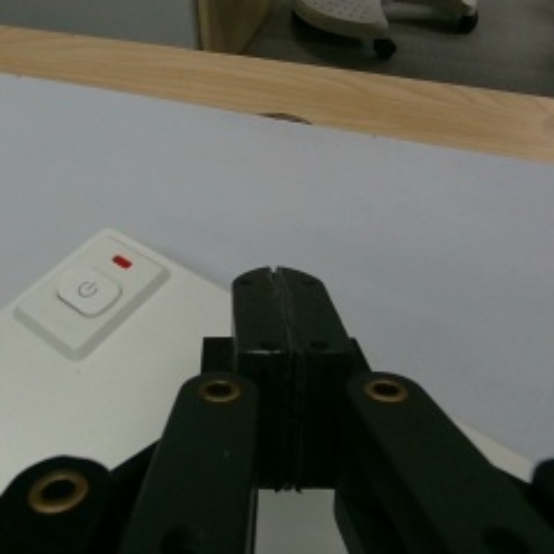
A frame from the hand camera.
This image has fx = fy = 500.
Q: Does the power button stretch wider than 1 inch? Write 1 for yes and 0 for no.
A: 0
